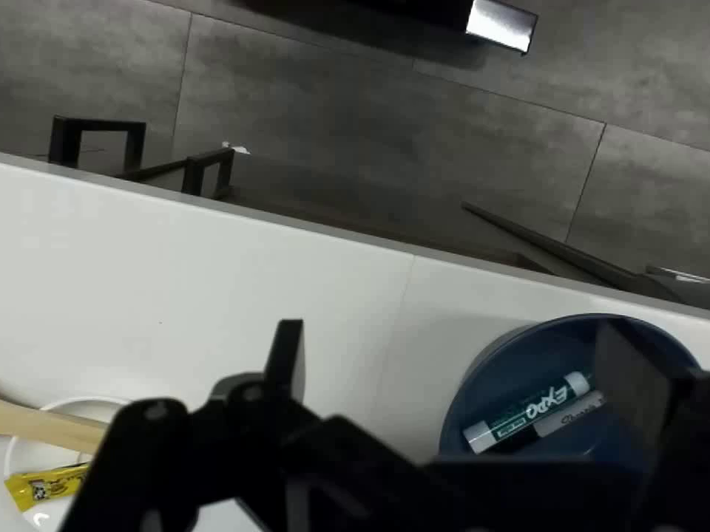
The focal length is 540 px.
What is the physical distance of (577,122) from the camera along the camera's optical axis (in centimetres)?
127.4

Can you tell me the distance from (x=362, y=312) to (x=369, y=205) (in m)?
0.918

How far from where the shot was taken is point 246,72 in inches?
46.53

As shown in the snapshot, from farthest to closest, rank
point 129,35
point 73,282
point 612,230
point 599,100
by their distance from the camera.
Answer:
point 612,230 > point 599,100 > point 129,35 > point 73,282

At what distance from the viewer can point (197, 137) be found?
121.1cm

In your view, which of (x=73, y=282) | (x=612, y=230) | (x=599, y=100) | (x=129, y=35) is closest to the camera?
(x=73, y=282)

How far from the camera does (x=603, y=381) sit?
0.507ft

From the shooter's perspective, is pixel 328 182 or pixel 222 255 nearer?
pixel 222 255

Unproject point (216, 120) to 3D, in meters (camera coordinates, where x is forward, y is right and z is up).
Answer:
(1.204, -0.308, 0.323)

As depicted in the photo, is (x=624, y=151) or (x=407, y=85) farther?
(x=624, y=151)

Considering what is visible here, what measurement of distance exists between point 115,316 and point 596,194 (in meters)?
1.236

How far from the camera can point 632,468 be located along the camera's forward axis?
0.392 m

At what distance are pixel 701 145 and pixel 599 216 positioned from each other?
11.42 inches

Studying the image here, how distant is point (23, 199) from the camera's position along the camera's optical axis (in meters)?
0.345

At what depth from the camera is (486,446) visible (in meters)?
0.385

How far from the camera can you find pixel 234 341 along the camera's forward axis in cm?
37.8

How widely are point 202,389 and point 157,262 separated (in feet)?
0.317

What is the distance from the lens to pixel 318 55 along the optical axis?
1.183 metres

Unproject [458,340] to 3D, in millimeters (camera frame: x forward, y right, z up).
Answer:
(388, 74, -53)

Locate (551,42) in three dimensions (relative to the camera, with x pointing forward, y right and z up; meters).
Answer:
(1.219, 0.438, 0.500)

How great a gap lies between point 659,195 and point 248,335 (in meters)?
1.287

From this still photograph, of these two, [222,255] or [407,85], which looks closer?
[222,255]

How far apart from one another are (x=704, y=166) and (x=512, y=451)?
49.45 inches
